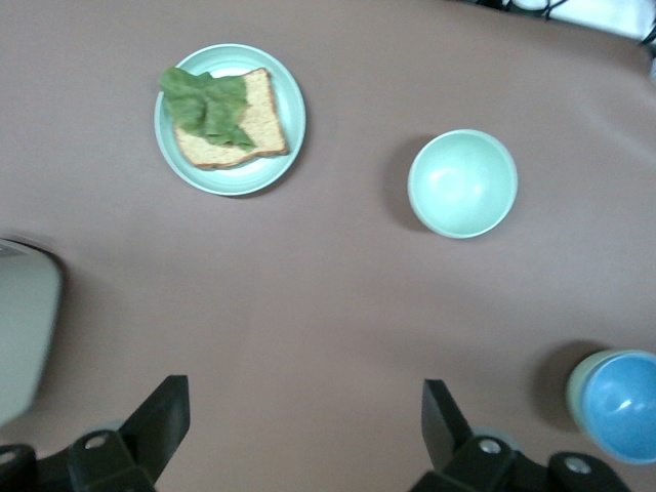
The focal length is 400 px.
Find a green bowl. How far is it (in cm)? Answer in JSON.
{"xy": [463, 174], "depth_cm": 54.7}
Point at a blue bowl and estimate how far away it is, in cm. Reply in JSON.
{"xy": [611, 386], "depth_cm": 54.9}
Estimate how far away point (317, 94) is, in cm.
55.0
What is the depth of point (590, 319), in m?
0.564
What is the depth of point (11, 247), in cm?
53.2
